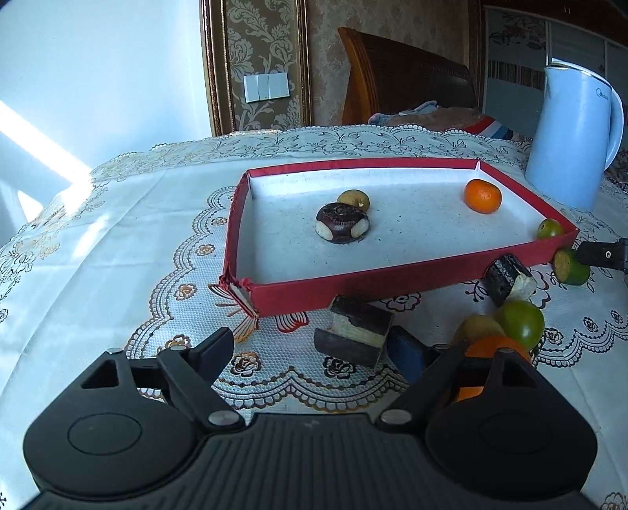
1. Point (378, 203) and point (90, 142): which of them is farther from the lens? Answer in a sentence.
That's point (90, 142).
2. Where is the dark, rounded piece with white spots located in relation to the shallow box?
The dark, rounded piece with white spots is inside the shallow box.
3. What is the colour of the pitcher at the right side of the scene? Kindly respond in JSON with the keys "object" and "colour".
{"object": "pitcher", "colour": "light blue"}
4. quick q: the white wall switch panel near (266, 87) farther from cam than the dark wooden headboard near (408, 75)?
no
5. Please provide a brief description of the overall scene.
A black gripper is positioned over a surface covered with a patterned white cloth. A shallow box with a red rim holds a few small items, while further round fruits and dark-and-white pieces lie outside it, and a pitcher stands nearby. A wooden headboard and a patterned wall are visible in the background.
